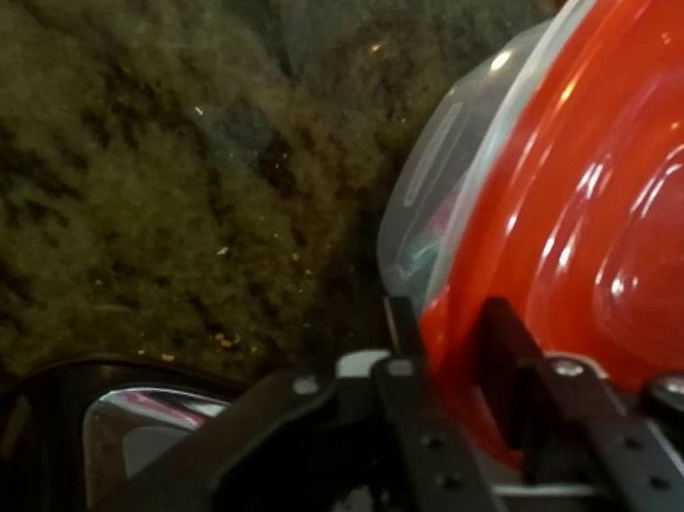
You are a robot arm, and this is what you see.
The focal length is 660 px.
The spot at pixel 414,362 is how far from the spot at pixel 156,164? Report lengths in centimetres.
That's roughly 13.9 cm.
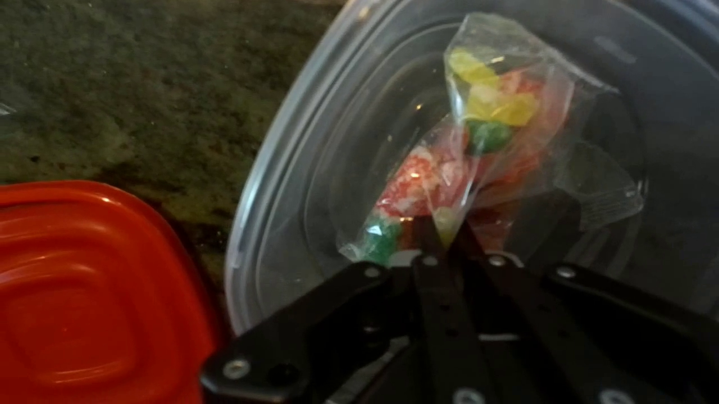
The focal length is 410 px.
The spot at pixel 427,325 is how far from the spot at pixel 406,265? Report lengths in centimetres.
That's roughly 4.3 cm.
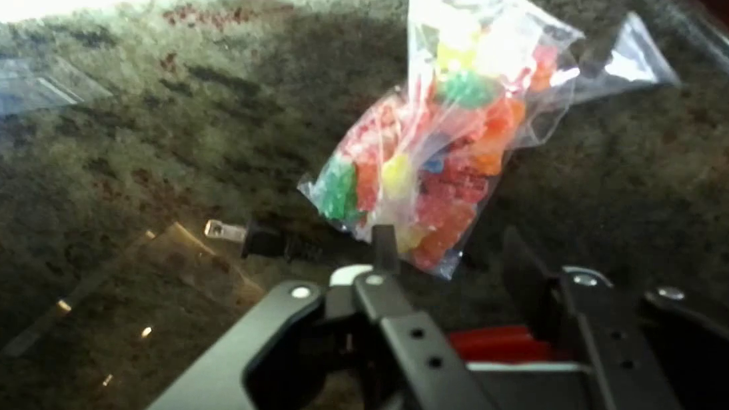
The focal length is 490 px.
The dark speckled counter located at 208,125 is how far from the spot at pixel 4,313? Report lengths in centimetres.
That's roughly 16.5 cm.
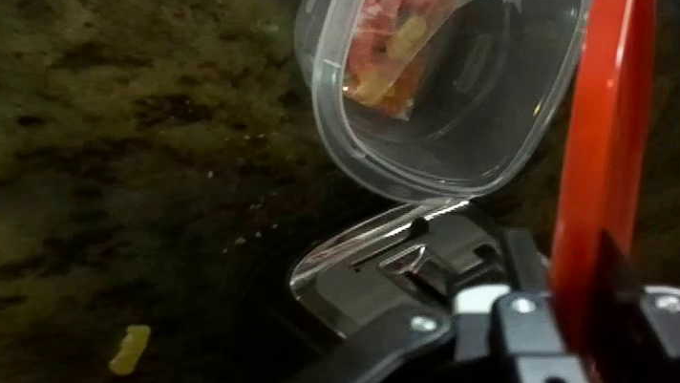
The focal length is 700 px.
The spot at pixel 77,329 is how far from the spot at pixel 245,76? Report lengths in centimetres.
That's roughly 15.9 cm.
